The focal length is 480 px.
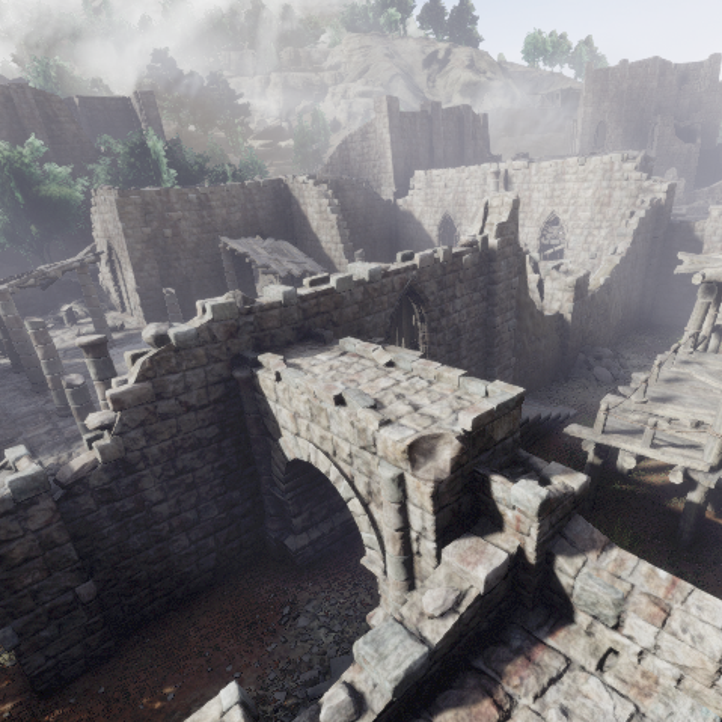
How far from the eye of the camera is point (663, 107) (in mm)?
75141

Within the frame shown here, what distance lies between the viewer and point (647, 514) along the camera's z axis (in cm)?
1141

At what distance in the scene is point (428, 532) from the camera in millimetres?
6679

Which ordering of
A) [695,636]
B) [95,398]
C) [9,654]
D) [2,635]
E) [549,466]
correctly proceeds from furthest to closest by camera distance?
1. [95,398]
2. [9,654]
3. [2,635]
4. [549,466]
5. [695,636]

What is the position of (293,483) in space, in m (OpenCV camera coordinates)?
(-1.43, 2.67, 10.42)

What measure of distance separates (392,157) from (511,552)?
3607 cm

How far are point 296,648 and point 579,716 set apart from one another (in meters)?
5.53

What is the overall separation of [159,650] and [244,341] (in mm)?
6309

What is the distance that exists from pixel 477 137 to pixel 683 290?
2589 centimetres

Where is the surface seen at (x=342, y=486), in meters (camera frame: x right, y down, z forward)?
(-0.29, 2.15, 8.13)

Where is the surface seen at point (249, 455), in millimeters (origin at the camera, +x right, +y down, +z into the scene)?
(-2453, 2164, 10938)

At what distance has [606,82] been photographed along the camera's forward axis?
3009 inches

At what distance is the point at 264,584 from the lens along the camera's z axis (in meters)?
10.8

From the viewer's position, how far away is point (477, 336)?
16.0 metres

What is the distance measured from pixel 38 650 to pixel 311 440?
580 cm

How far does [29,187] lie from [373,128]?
23954mm

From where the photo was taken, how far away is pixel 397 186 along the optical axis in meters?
38.6

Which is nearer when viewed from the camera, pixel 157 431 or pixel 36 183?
pixel 157 431

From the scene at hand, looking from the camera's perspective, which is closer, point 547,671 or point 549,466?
point 547,671

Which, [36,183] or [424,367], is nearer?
[424,367]

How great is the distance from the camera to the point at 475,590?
6114mm

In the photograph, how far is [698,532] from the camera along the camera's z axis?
32.5 ft

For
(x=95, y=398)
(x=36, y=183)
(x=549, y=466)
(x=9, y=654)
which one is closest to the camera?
(x=549, y=466)
